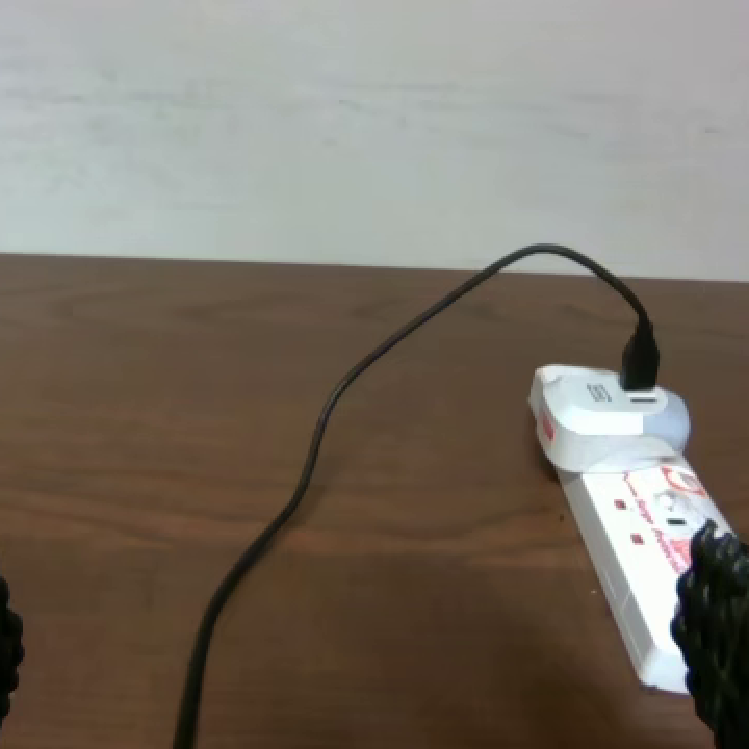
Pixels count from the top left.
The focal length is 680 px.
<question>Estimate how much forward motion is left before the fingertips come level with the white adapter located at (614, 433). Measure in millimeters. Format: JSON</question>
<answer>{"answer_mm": 213}</answer>
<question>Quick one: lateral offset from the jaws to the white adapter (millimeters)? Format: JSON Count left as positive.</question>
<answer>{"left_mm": -135}</answer>
